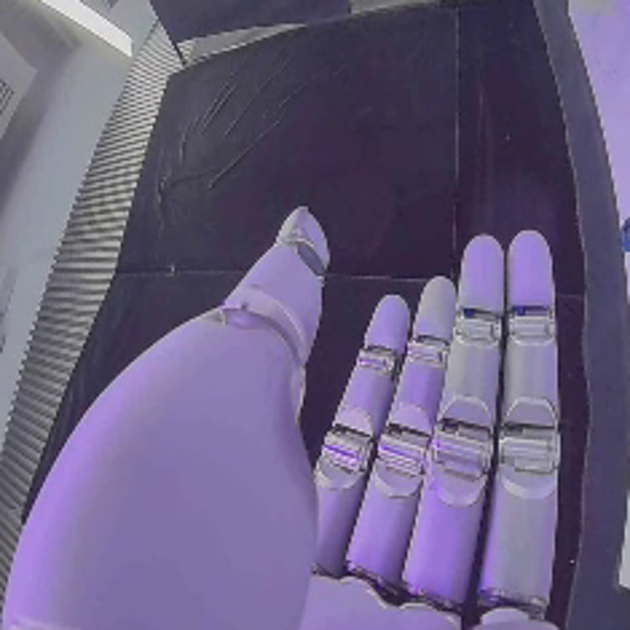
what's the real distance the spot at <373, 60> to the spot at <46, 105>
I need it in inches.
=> Approximately 74.3 in.
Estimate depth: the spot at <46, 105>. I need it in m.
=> I'd estimate 1.650 m.
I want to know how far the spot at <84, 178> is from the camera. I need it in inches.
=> Around 56.7 in.
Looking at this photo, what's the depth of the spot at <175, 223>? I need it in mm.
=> 1069 mm or so.
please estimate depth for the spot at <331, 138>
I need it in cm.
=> The depth is 94.6 cm.
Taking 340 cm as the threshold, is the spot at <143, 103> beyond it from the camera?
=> No
